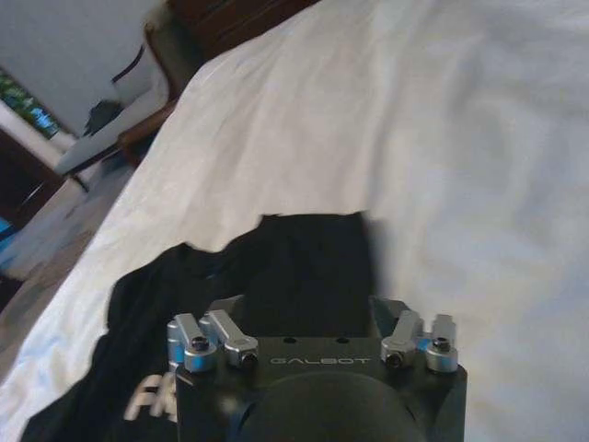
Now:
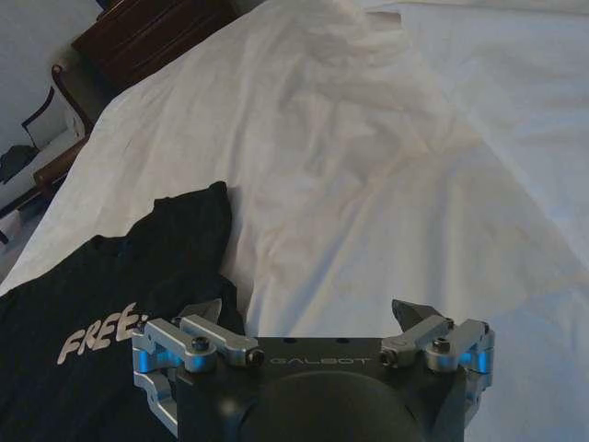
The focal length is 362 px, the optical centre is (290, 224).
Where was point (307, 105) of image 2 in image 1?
[500, 114]
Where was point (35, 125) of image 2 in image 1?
[123, 82]
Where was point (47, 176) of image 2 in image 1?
[130, 138]
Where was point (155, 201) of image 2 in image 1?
[262, 216]
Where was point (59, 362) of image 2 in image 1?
[127, 417]
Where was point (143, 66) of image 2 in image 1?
[233, 30]
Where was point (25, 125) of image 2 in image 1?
[114, 81]
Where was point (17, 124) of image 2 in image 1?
[108, 79]
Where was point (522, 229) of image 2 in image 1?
out of view
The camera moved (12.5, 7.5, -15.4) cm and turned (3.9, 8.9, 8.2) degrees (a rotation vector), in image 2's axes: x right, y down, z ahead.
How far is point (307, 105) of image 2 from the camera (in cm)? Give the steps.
Same point in image 1: (500, 114)
Lens distortion: small
Corrected for the turn = (500, 114) rotated by (-3.9, -8.9, -8.2) degrees = (413, 125)
Parallax in x = 413 - 307 = 106 px
Pixels from centre = 413 - 290 = 123 px
Depth = (focal length · move right - pixels from centre · move ahead) / parallax = (362 · 12.5 - 123 · (-15.4)) / 106 = (4525 - (-1894.2)) / 106 = 6419.2 / 106 = 60.6 cm
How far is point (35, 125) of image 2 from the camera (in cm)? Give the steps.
Same point in image 1: (123, 82)
Lens distortion: small
Corrected for the turn = (123, 82) rotated by (-3.9, -8.9, -8.2) degrees = (35, 129)
Parallax in y = 129 - 125 = 4 px, too small to triangulate
Depth ≈ 341.2 cm
